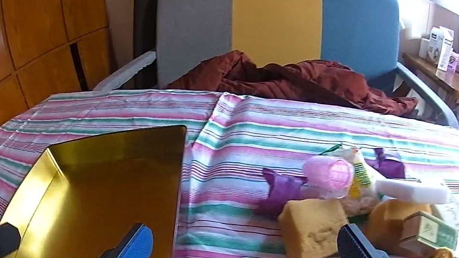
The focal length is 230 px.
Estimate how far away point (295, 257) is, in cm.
20.0
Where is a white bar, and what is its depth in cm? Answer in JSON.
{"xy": [413, 190], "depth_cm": 17.5}
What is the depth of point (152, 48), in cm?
101.1
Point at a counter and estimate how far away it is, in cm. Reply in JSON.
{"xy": [234, 128], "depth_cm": 40.4}
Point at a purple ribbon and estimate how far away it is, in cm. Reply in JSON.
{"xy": [280, 190], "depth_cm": 25.2}
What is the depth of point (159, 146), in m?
0.332
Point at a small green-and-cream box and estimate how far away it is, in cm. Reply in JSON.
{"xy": [432, 231], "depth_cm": 15.2}
